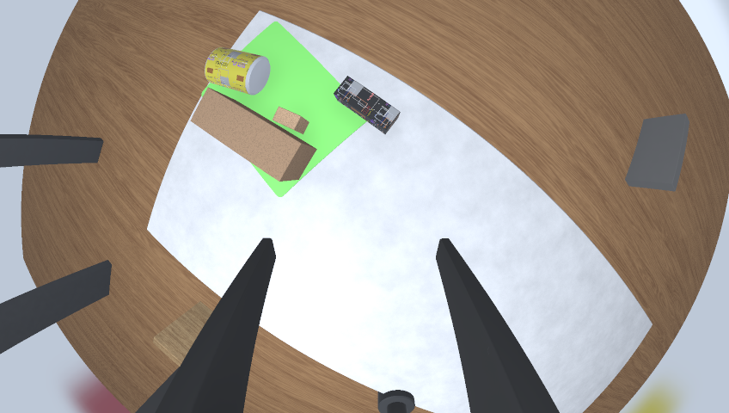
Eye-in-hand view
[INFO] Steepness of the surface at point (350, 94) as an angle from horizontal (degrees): 0°
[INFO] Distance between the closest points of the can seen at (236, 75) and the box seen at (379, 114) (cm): 14.4cm
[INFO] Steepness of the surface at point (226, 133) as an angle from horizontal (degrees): 0°
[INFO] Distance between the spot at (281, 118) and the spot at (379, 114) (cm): 15.7cm
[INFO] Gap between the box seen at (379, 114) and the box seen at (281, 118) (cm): 6.3cm
